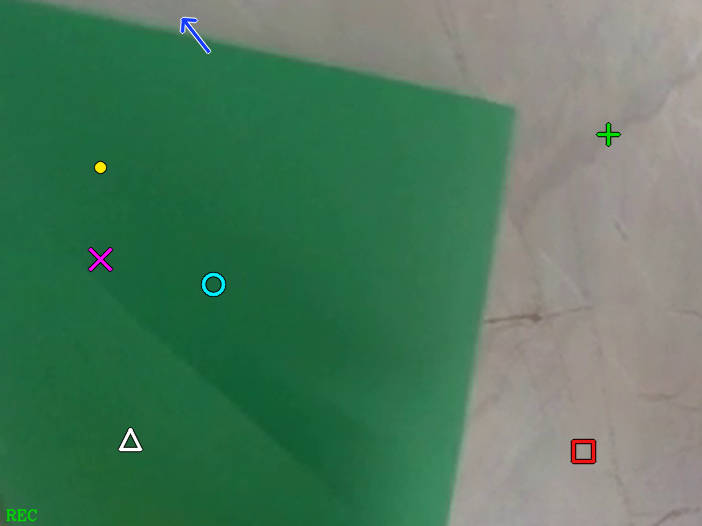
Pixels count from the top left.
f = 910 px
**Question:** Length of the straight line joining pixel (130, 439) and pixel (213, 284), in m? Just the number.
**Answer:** 0.019

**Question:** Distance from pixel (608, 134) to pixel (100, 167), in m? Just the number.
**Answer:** 0.082

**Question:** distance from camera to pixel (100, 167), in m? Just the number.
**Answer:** 0.096

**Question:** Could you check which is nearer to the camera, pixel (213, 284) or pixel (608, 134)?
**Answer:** pixel (213, 284)

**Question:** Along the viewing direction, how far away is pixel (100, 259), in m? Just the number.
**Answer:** 0.097

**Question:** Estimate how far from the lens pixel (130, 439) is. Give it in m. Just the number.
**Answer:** 0.102

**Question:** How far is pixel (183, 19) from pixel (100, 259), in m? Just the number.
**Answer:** 0.027

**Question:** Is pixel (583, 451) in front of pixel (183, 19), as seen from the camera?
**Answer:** No

